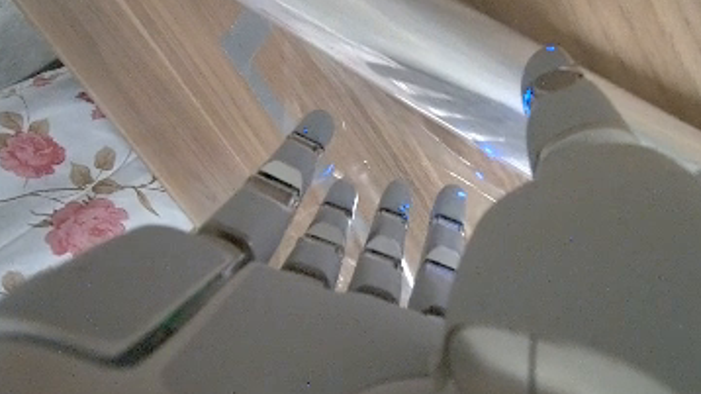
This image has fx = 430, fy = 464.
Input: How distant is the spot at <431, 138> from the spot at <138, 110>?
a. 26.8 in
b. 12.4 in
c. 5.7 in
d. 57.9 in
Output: b
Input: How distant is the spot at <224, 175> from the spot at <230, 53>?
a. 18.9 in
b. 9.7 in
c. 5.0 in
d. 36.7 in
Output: c
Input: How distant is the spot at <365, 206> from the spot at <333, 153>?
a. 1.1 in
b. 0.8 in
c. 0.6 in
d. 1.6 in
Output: d
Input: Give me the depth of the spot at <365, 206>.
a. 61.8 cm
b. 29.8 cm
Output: b
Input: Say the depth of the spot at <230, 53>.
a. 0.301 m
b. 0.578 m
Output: a
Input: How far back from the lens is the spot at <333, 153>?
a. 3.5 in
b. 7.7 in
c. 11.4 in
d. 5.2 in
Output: c
